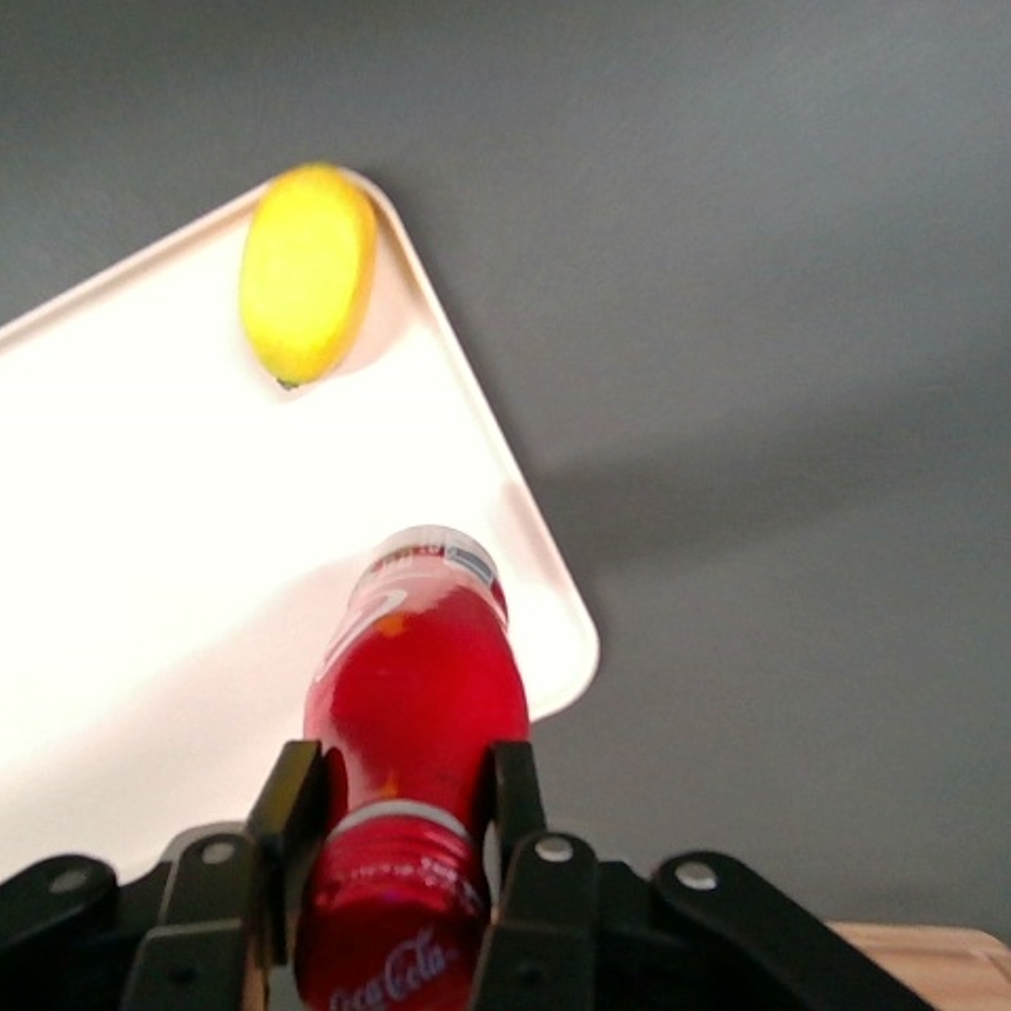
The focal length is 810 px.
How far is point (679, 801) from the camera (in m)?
0.401
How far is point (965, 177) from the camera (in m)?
0.325
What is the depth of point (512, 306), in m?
0.339
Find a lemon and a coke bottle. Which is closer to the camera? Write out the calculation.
Lemon: pixel (306, 274), depth ≈ 29.1 cm
Coke bottle: pixel (411, 727), depth ≈ 14.4 cm
Compare the depths: 14.4 < 29.1
Answer: coke bottle
